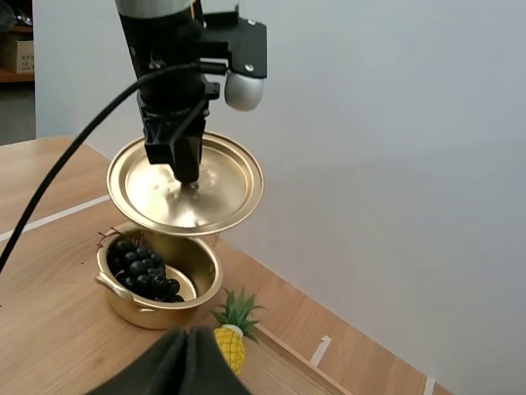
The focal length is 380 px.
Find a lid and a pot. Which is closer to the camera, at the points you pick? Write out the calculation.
Lid: at (209, 205), depth ≈ 41.8 cm
Pot: at (193, 263), depth ≈ 57.2 cm
Depths: 41.8 < 57.2
Answer: lid
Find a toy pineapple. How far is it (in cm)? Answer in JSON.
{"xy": [236, 327], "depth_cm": 46.5}
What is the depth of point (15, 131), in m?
2.000
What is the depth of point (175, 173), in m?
0.393
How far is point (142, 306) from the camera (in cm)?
44.0
